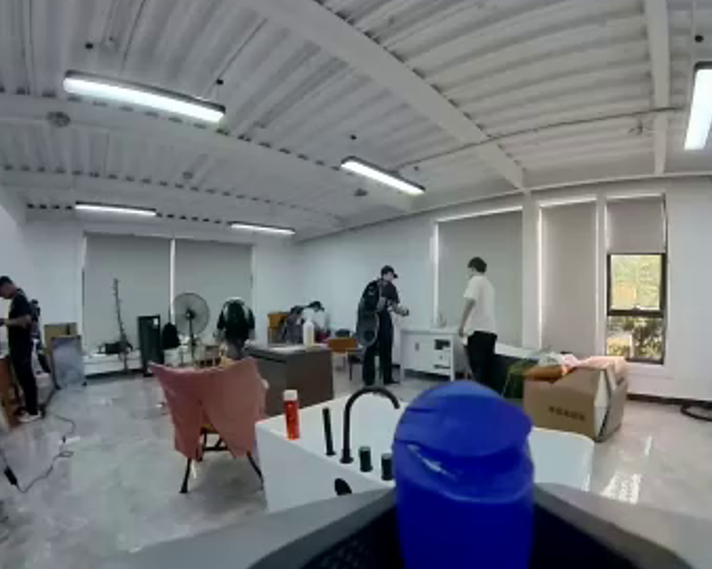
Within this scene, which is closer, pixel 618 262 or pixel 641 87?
pixel 641 87

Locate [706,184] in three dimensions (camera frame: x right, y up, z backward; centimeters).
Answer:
(396.0, 144.5, -225.3)

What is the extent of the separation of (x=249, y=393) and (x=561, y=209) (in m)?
4.32

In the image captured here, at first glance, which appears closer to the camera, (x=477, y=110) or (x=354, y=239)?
(x=477, y=110)

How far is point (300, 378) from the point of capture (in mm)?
2796

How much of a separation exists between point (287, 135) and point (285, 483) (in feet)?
10.65

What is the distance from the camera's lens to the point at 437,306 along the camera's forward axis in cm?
515.8

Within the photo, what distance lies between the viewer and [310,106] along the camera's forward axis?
9.445 feet

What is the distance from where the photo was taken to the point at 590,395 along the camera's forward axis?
6.403 feet

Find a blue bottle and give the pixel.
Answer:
(464, 538)

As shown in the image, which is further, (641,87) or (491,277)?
(491,277)

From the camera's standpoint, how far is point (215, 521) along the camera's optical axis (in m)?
1.56

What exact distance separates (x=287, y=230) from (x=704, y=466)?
667.3cm

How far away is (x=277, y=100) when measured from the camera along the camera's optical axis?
2773 millimetres

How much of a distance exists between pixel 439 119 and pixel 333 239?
442.4cm

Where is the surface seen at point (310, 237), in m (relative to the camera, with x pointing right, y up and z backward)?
(-0.987, 1.024, -7.196)

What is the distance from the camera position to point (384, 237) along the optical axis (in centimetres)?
609.3

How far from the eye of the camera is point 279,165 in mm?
4015
